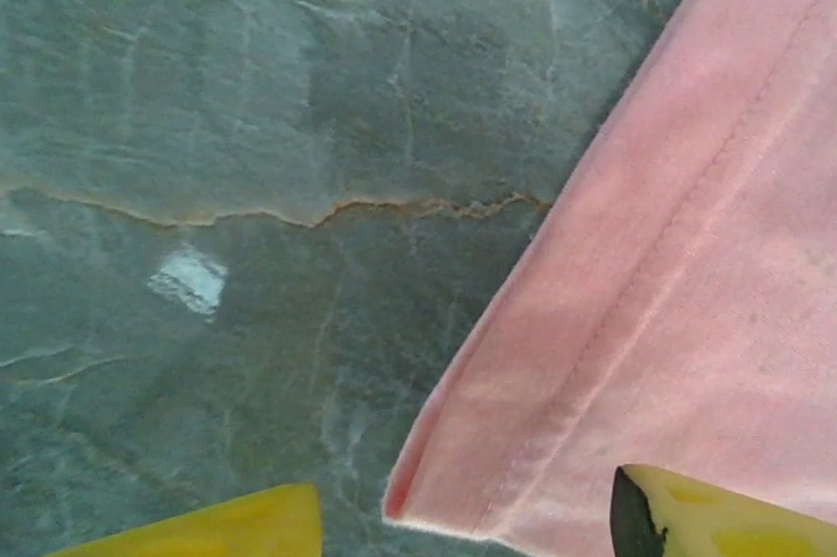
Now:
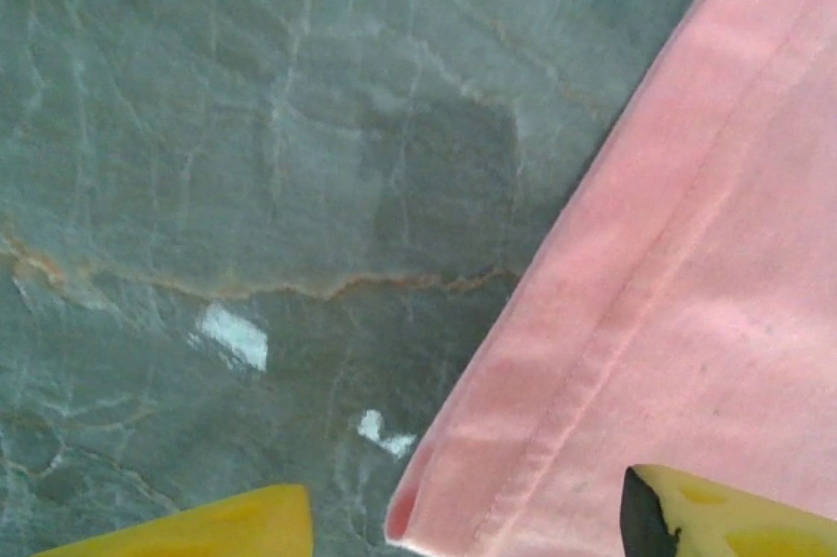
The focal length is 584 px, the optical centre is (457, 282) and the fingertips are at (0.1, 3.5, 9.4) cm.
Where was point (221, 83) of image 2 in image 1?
out of view
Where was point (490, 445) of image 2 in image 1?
[507, 406]
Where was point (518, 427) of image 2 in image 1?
[540, 386]
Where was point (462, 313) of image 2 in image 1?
[475, 246]
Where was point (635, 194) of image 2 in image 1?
[690, 105]
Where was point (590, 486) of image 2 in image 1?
[616, 450]
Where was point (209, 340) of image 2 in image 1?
[165, 276]
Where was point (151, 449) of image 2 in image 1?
[99, 407]
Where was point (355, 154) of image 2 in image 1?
[347, 43]
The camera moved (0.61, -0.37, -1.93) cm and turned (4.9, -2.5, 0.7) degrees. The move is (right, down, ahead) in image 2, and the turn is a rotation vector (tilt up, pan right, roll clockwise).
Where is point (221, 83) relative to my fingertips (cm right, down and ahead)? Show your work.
In image 1: out of view, so can't triangulate
Estimated depth: about 10.3 cm
Right of the camera = (x - centre x) * depth / focal length = (221 - 457) * 10.3 / 584 = -4.2 cm
Down from the camera = (y - centre y) * depth / focal length = (83 - 282) * 10.3 / 584 = -3.5 cm
From the fingertips = (right, down, depth) - fingertips = (-4.2, -3.5, 10.3) - (0.1, 3.5, 9.4) = (-4.3, -7.0, 0.9) cm
Between the fingers? no
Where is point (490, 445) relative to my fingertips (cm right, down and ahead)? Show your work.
In image 1: (507, 406)
Lens distortion: small
With the camera's turn undone = (507, 406) rotated by (-4.9, 2.5, -0.7) degrees = (536, 459)
Shift in x = 536 - 490 = 46 px
Pixels from centre = 536 - 457 = 79 px
Depth = (focal length * move right - pixels from centre * move ahead) / shift = (584 * 0.61 - 79 * (-1.93)) / 46 = (356.24 - (-152.47)) / 46 = 508.71 / 46 = 11.1 cm
Right of the camera = (x - centre x) * depth / focal length = (490 - 457) * 11.1 / 584 = 0.6 cm
Down from the camera = (y - centre y) * depth / focal length = (445 - 282) * 11.1 / 584 = 3.1 cm
From the fingertips = (right, down, depth) - fingertips = (0.6, 3.1, 11.1) - (0.1, 3.5, 9.4) = (0.5, -0.4, 1.7) cm
Between the fingers? no
